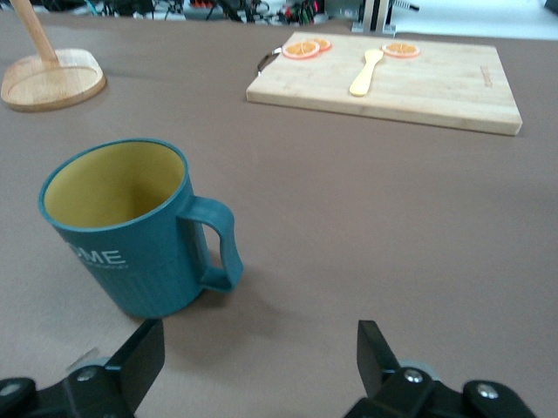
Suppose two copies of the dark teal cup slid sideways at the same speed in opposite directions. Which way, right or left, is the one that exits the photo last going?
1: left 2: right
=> 2
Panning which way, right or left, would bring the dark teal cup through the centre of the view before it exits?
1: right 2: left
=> 2
